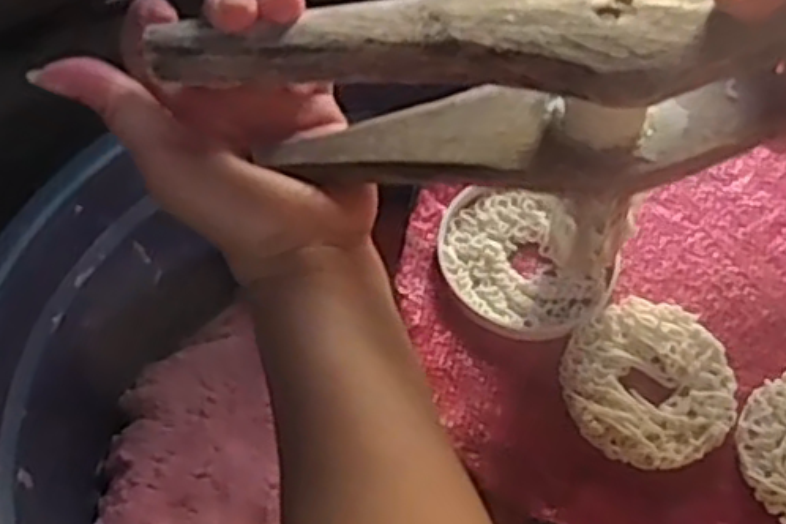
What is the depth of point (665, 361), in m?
0.42
